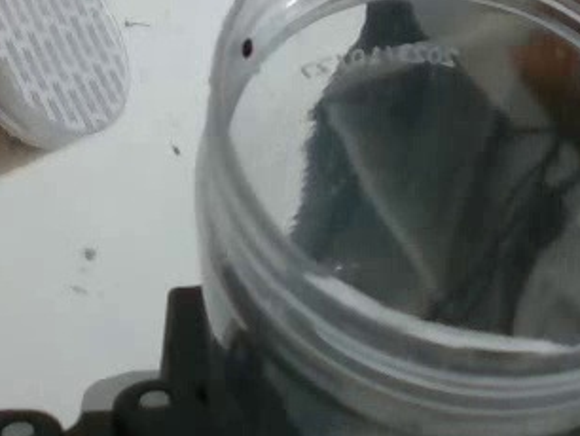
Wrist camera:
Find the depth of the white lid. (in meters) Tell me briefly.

Estimated at 0.357 meters.

